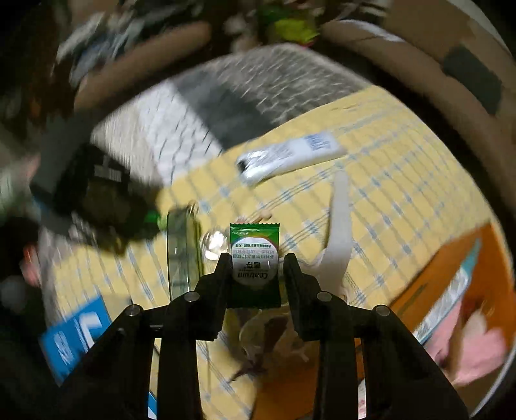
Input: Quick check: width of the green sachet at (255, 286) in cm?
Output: 2.7cm
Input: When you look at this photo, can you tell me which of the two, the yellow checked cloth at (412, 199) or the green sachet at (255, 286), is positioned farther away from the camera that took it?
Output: The yellow checked cloth
